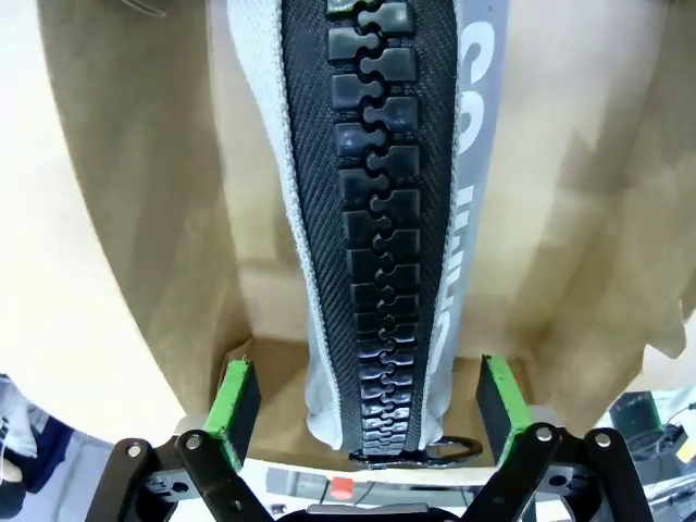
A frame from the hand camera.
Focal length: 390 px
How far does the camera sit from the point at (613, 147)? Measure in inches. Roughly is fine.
5 in.
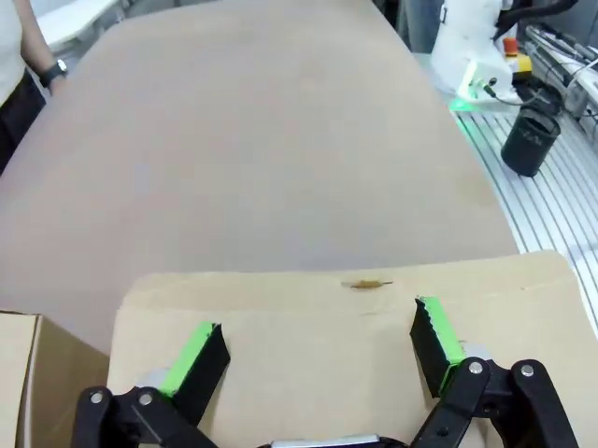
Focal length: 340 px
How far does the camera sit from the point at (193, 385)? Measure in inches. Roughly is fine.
4 in.
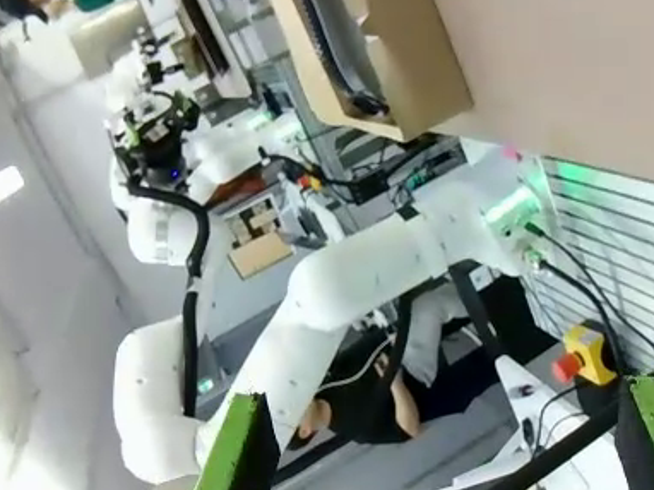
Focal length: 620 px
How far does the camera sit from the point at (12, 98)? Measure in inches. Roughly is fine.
210 in.
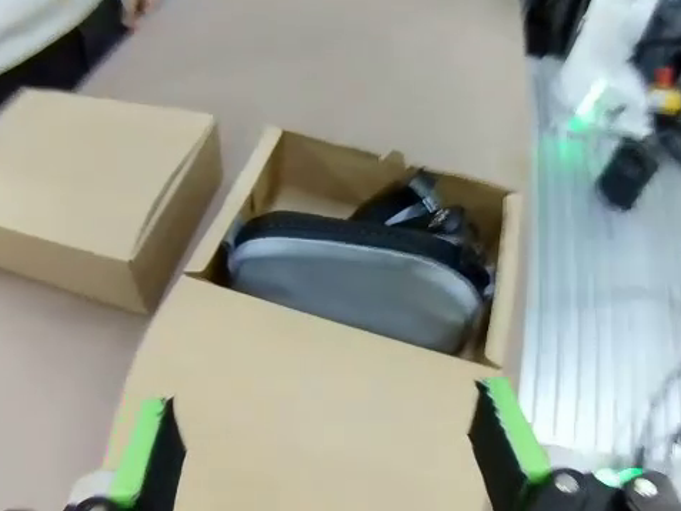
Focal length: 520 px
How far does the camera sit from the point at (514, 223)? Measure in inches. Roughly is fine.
17 in.
